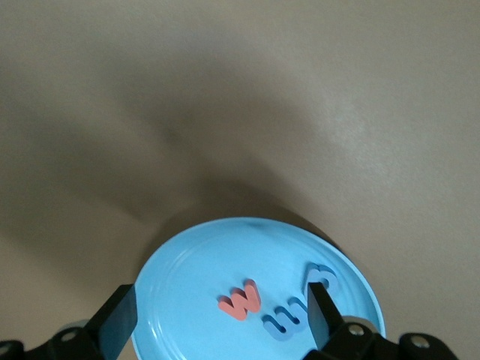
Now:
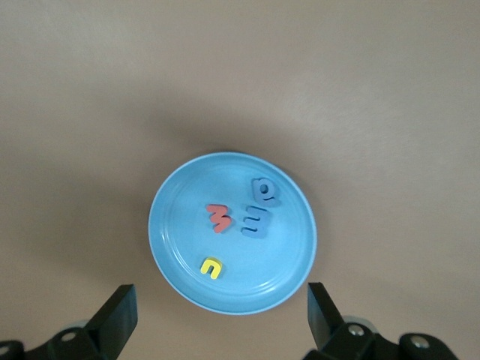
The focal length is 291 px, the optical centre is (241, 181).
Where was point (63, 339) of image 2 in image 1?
on the gripper
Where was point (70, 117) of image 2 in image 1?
[51, 85]
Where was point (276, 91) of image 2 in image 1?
[388, 148]
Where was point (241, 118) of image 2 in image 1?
[319, 170]
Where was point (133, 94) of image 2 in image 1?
[161, 82]
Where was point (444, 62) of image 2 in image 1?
out of view
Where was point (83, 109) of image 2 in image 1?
[75, 79]
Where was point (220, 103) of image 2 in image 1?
[294, 139]
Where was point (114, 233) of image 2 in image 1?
[80, 269]
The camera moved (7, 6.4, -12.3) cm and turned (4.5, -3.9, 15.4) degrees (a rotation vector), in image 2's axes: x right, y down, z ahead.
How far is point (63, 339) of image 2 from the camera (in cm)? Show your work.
Match in image 1: it moves with the camera, so can't triangulate
Estimated depth ≈ 10.1 cm
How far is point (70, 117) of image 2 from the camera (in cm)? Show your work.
Match in image 1: (51, 85)
Lens distortion: small
Corrected for the turn = (51, 85) rotated by (-4.5, 3.9, -15.4) degrees = (66, 161)
Shift in y = 161 − 117 = 44 px
Pixels from centre = 161 − 181 = -20 px
Depth = (focal length × move down − pixels from centre × move ahead) / shift = (291 × 6.4 − (-20) × (-12.3)) / 44 = (1862.4 − 246) / 44 = 1616.4 / 44 = 36.7 cm
